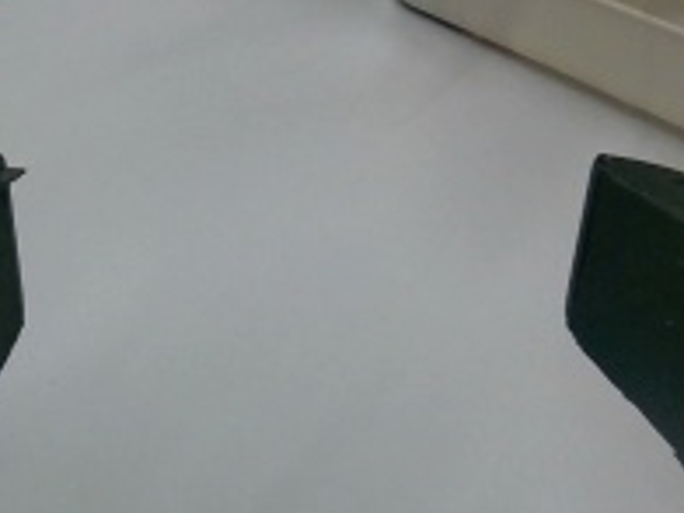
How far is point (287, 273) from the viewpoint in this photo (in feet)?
0.951

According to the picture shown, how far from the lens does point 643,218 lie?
0.096 m

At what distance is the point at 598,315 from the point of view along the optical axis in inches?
4.10

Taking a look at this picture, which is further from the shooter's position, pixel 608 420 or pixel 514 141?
pixel 514 141

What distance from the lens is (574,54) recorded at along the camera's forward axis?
39.2 cm

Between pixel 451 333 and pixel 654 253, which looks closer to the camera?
pixel 654 253

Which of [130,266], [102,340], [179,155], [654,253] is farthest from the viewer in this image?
[179,155]

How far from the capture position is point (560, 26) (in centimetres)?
38.7

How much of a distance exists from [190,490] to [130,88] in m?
0.206

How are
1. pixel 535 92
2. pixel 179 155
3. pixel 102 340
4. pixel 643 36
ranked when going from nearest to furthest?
pixel 102 340
pixel 179 155
pixel 643 36
pixel 535 92

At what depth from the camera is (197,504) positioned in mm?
223

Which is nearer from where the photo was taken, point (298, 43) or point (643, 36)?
point (643, 36)

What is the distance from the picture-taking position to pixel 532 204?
0.340m

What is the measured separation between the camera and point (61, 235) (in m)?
0.284

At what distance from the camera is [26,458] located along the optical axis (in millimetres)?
222

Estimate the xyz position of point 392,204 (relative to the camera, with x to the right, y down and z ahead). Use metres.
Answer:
(0.020, -0.022, 0.326)

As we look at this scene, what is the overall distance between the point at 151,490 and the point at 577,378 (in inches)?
5.99

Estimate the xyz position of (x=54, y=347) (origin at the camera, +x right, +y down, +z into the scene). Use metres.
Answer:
(-0.099, 0.031, 0.250)

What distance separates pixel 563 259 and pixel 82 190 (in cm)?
19.9

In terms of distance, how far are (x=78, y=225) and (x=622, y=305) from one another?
0.235 metres

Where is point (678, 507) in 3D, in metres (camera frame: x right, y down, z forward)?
(0.104, 0.078, 0.252)

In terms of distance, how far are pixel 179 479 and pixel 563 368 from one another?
14.1 cm

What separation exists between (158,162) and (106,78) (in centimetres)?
6.8
